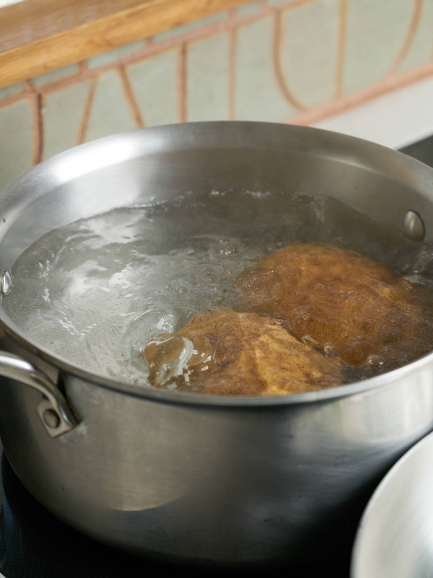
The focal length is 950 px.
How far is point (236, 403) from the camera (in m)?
0.42
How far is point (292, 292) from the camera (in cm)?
53.0
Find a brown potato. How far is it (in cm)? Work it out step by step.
Pixel: (237, 358)
Edge pixels: (144, 351), (339, 366)
Size in the image = √((339 − 144)² + (366 − 351)²) = 196 px
Actual size ≈ 10.0 cm
Depth = focal length × actual size ÷ size in the image = 950 × 10.0 ÷ 196 = 48.5 cm
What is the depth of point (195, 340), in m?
0.49
